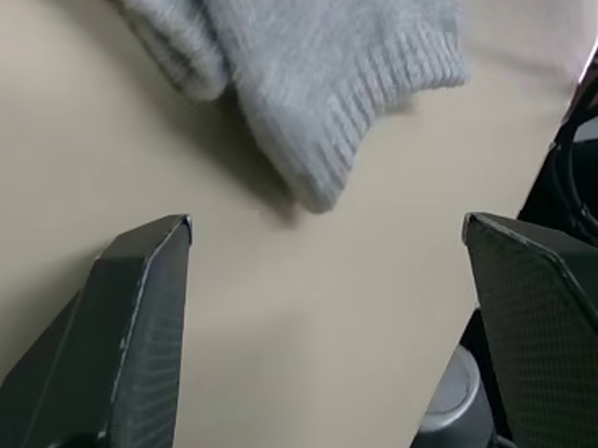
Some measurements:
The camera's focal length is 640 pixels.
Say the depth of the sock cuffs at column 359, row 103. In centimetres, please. About 12.2 centimetres.
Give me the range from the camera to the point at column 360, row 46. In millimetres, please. About 125 millimetres.
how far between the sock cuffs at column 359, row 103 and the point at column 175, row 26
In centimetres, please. About 4.1 centimetres.
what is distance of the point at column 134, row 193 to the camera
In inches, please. About 3.8 inches.
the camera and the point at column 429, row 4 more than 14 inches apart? Nope.
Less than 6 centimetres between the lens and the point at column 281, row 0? Nope.
